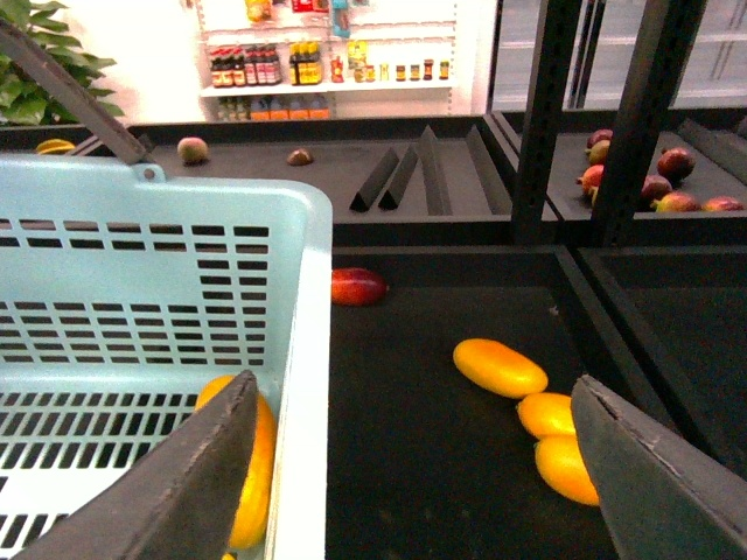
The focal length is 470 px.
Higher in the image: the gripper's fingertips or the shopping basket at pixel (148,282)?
the shopping basket at pixel (148,282)

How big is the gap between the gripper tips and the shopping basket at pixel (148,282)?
12.5 inches

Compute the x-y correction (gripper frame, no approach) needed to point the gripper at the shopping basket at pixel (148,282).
left by 7.2 inches and down by 4.3 inches

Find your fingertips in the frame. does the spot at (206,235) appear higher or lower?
higher

